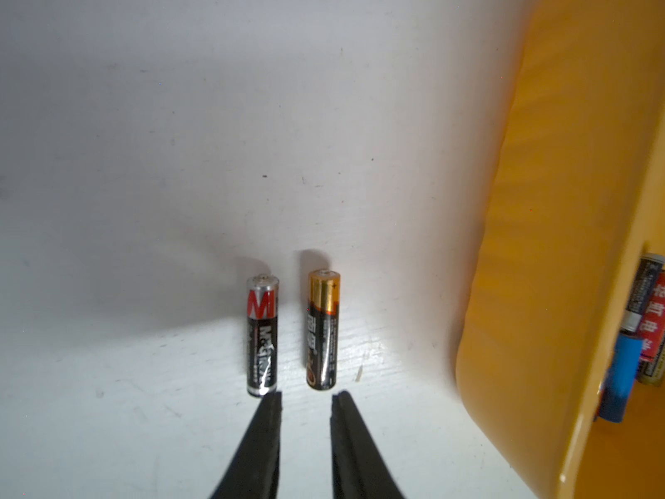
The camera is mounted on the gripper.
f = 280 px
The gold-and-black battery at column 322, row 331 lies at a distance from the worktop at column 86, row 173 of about 0.108 metres.
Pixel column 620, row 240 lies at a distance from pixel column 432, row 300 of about 0.074 metres.
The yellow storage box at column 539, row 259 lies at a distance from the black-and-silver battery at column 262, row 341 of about 0.109 metres.
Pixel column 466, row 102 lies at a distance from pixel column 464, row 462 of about 0.183 metres.
